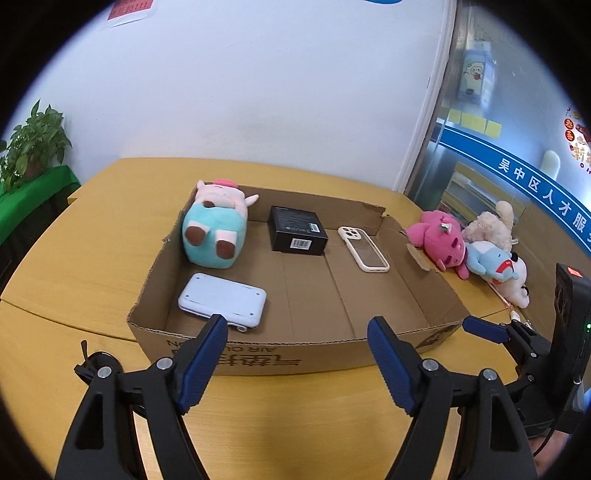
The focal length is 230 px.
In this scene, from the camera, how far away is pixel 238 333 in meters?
0.267

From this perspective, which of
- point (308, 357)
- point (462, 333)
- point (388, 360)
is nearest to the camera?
point (388, 360)

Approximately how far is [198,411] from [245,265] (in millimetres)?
238

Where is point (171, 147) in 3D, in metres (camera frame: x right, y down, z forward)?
(-0.501, -0.436, 0.736)

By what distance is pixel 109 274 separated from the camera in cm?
27.6

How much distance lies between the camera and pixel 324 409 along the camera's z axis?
0.717 feet

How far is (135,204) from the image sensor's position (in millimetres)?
445

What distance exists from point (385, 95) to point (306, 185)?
1.847ft

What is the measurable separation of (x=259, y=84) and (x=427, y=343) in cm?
91.5

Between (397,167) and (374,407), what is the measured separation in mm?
1056

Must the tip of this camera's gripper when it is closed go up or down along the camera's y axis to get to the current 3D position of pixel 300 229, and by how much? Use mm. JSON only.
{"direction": "up", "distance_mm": 84}

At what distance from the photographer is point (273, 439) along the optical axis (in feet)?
0.589

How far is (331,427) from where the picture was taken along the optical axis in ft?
0.659

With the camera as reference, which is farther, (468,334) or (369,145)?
(369,145)

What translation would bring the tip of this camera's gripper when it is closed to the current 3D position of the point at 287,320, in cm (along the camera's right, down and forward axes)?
(-1.2, 5.2, 17.3)

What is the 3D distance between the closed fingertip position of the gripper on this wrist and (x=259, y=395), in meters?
0.154

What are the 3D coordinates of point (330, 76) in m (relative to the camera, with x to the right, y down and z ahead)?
(0.131, -0.697, 0.673)

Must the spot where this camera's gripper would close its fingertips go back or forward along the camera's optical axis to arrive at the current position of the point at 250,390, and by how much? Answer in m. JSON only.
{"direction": "forward", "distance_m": 0.090}

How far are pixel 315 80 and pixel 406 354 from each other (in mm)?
933

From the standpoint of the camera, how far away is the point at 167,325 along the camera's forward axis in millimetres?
245

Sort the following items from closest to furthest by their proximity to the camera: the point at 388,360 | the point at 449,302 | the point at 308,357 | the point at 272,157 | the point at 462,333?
the point at 388,360 < the point at 308,357 < the point at 449,302 < the point at 462,333 < the point at 272,157

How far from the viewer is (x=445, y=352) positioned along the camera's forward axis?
12.32 inches

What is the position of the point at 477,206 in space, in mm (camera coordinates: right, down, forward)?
(748, -205, 704)

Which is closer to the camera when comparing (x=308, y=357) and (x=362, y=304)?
(x=308, y=357)

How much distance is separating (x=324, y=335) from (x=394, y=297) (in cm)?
17.5

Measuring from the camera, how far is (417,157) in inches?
37.23

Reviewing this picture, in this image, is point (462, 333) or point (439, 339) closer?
point (439, 339)
